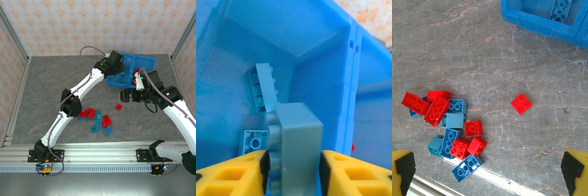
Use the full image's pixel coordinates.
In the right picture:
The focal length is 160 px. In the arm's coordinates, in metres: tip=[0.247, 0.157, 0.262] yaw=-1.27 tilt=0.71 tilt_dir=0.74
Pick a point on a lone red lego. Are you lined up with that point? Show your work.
Lone red lego: at (521, 104)
Spot straight below the gripper: (529, 134)
Offset right in the picture ≈ -0.011 m
Offset up in the picture ≈ 0.061 m
Picture right, in the arm's axes = (cos(yaw), sin(yaw)) = (cos(-1.27), sin(-1.27)) = (0.296, -0.955)
Picture up, in the arm's axes = (-sin(yaw), cos(yaw)) = (0.955, 0.296)
Move = offset right × picture right + offset up × picture up = -0.011 × (0.296, -0.955) + 0.061 × (0.955, 0.296) = (0.055, 0.029) m
New position = tip + move = (0.247, 0.157) + (0.055, 0.029) = (0.302, 0.186) m
Length of the move = √(0.055² + 0.029²) = 0.062 m
Lined up (within 0.02 m)? 0.062 ≥ 0.02, so no
